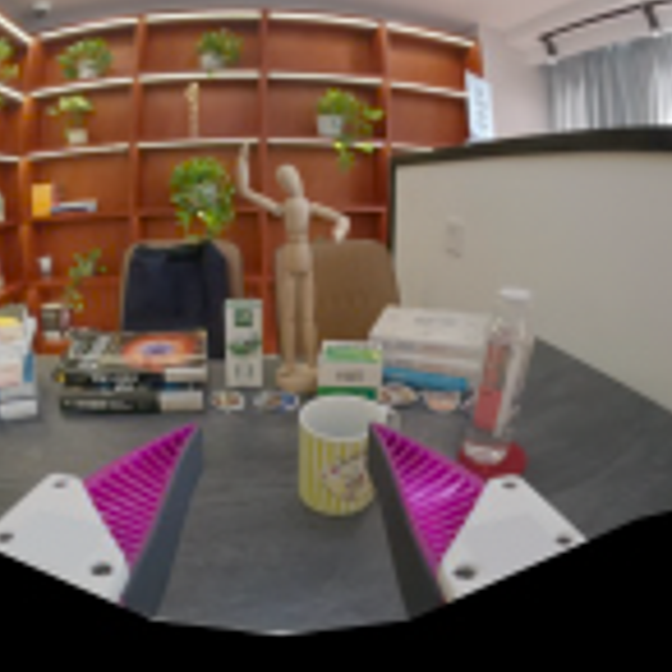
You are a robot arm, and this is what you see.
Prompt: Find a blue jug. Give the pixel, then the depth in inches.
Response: I can't see the blue jug here.

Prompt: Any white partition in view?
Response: Yes.

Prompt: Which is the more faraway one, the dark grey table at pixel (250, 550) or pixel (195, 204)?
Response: Pixel (195, 204) is further.

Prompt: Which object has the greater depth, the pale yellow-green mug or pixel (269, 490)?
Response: My answer is pixel (269, 490).

